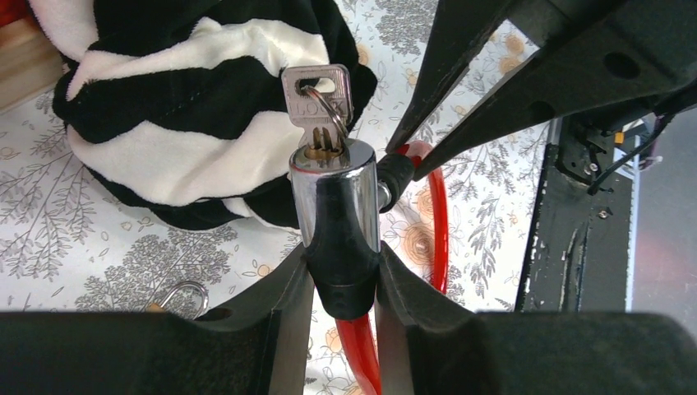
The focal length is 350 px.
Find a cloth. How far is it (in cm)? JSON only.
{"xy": [185, 136], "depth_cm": 22.1}
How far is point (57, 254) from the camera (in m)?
0.25
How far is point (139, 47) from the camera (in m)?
0.21
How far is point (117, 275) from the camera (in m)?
0.26
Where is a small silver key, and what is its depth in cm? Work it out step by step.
Pixel: (320, 110)
Endpoints: (314, 66), (324, 149)
Size in pixels = sqrt((324 - 314)^2 + (149 - 66)^2) = 84 px
Physical size: about 2.2 cm
Distance = focal length * physical size / size in pixels = 350 * 2.2 / 84 = 9.2 cm
